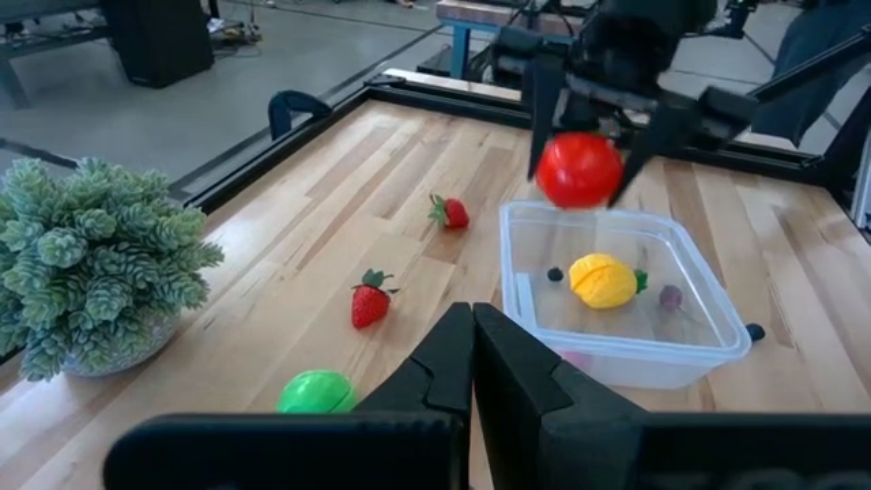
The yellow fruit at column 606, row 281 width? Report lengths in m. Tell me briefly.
The yellow fruit at column 606, row 281 is roughly 0.061m across.
